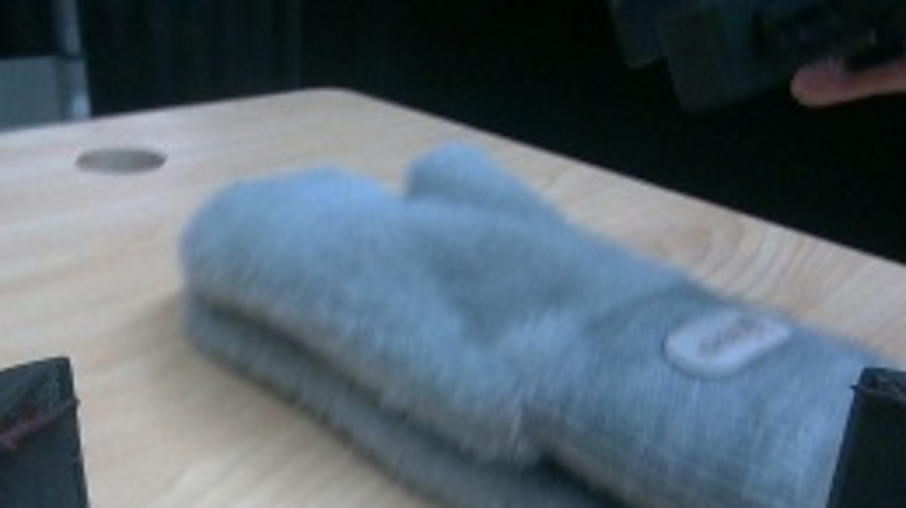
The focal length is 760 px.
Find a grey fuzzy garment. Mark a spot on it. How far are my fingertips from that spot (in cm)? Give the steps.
Where the fingertips would meet: pixel (449, 415), depth ≈ 11.4 cm
Grey fuzzy garment: pixel (449, 320), depth ≈ 20.4 cm
Forward = object depth − fingertip depth = 20.4 − 11.4 = 9.0 cm
Right of the fingertips ≈ 0.8 cm
Down from the fingertips ≈ -1.9 cm
Total distance = √(forward² + right² + down²) = √(9.0² + 0.8² + (-1.9)²) = 9.2 cm
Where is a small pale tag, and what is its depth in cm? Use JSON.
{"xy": [725, 338], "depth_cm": 18.4}
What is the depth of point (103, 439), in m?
0.225
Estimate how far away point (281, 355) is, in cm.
24.2
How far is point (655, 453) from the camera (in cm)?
16.6
